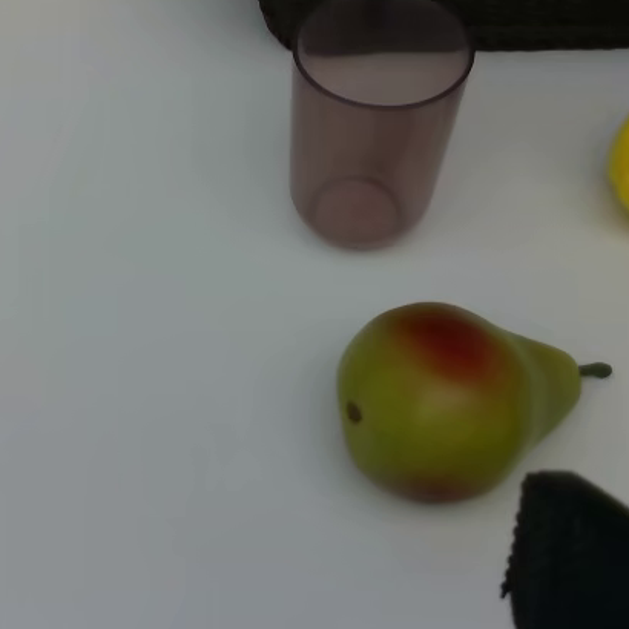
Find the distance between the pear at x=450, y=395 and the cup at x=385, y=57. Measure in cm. Approximately 14.9 cm.
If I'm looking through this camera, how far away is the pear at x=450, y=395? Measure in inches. 12.5 in from the camera.
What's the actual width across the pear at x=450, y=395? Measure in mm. 74 mm or so.
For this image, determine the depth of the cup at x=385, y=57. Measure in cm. Its depth is about 38.9 cm.
